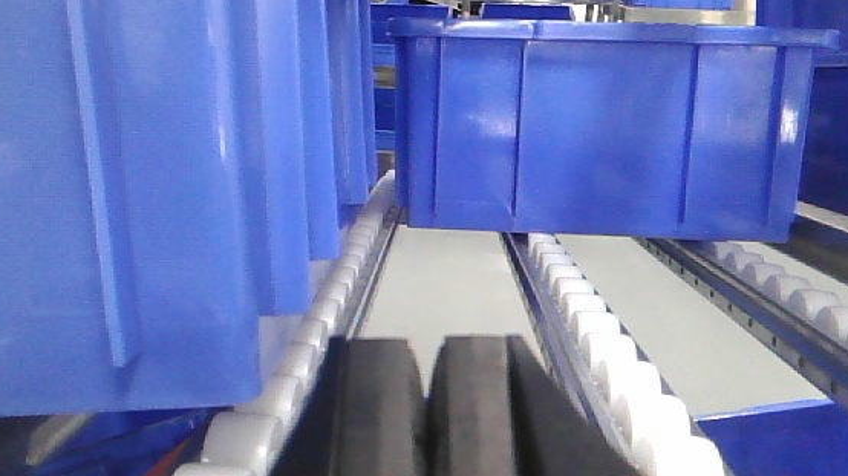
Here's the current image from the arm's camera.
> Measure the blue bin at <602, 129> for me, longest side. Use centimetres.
Somewhere around 32.3cm.
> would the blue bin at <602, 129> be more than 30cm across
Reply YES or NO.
NO
